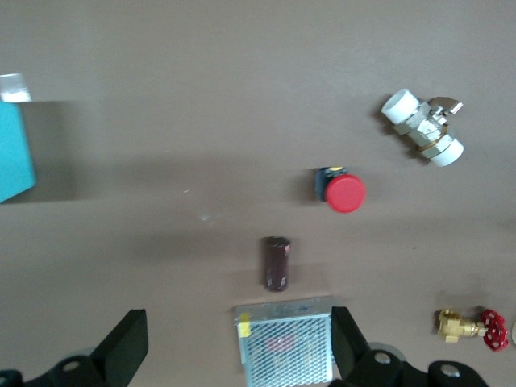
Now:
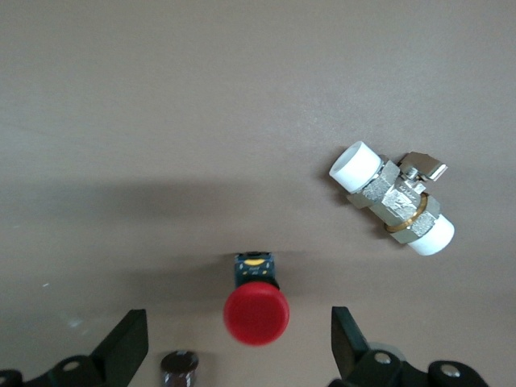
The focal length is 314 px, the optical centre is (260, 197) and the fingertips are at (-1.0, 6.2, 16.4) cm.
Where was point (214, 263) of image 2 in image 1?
[301, 175]
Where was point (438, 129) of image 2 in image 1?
[456, 80]
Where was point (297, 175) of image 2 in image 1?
[357, 114]
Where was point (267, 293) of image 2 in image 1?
[351, 180]
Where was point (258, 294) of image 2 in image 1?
[345, 181]
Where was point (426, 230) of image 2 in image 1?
[445, 148]
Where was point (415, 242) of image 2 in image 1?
[437, 156]
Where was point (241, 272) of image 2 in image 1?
[326, 175]
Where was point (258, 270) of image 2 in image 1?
[338, 173]
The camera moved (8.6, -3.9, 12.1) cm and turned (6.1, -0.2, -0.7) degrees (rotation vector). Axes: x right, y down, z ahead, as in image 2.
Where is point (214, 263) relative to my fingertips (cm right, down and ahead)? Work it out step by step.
Match in image 1: (301, 175)
Lens distortion: small
With the camera's turn undone = (301, 175) rotated by (-6.1, 0.2, 0.7) degrees = (302, 209)
Parallax in x = 302 - 214 = 88 px
Pixels from centre = 302 - 260 = 42 px
Depth = (focal length × move right - pixels from centre × move ahead) / parallax = (314 × 8.6 - 42 × 12.1) / 88 = (2700.4 - 508.2) / 88 = 2192.2 / 88 = 24.9 cm
Right of the camera = (x - centre x) × depth / focal length = (214 - 260) × 24.9 / 314 = -3.6 cm
Down from the camera = (y - centre y) × depth / focal length = (263 - 197) × 24.9 / 314 = 5.2 cm
Offset = (right, down, depth) - fingertips = (-3.6, 5.2, 24.9) - (-1.0, 6.2, 16.4) = (-2.6, -1.0, 8.5) cm
If I closed now, would that point be between the fingertips? no
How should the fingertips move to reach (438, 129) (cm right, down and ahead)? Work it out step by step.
Match in image 1: (456, 80)
Lens distortion: small, but the parallax is too slight for a reliable depth
Depth ≈ 24.9 cm
Right of the camera ≈ 14.3 cm
Down from the camera ≈ -5.4 cm
Offset = (right, down, depth) - fingertips = (14.3, -5.4, 24.9) - (-1.0, 6.2, 16.4) = (15.3, -11.6, 8.5) cm
If I closed now, would that point be between the fingertips? no
